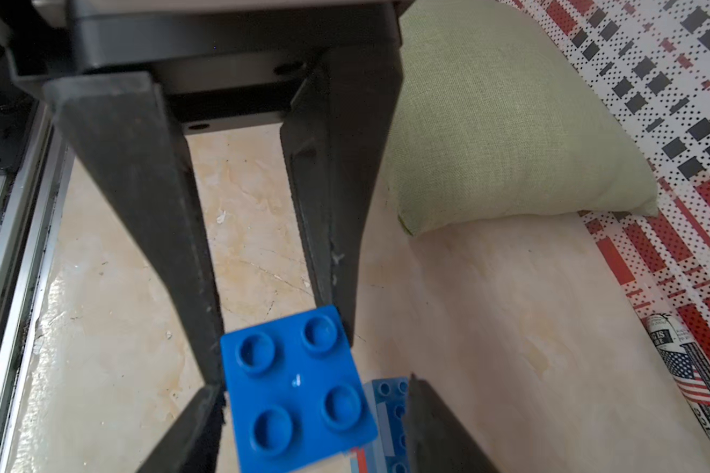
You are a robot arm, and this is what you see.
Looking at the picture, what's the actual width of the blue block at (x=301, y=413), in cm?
approximately 3.1 centimeters
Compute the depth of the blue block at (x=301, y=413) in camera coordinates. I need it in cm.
approximately 8.5 centimeters
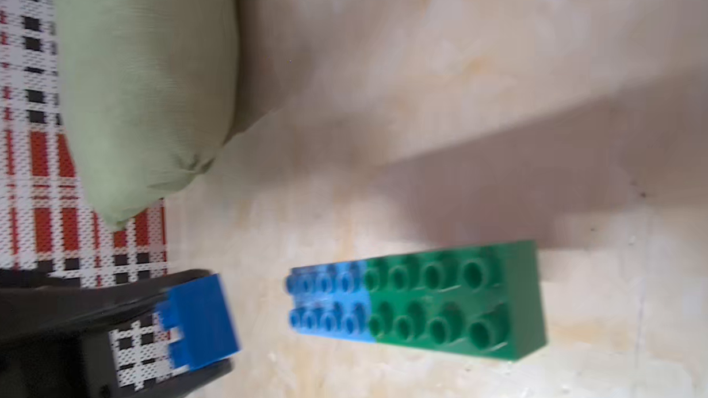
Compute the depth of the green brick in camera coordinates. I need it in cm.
approximately 12.2 centimeters
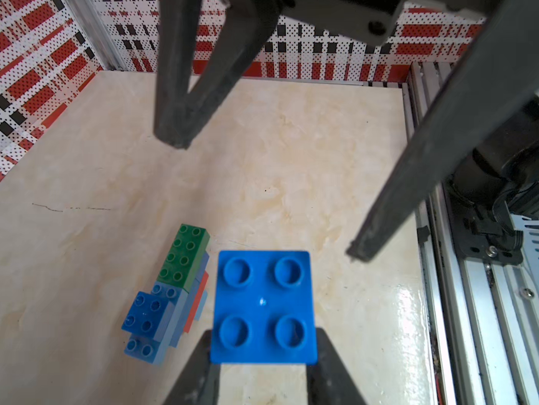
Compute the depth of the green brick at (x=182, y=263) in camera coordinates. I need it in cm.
approximately 27.2 centimeters
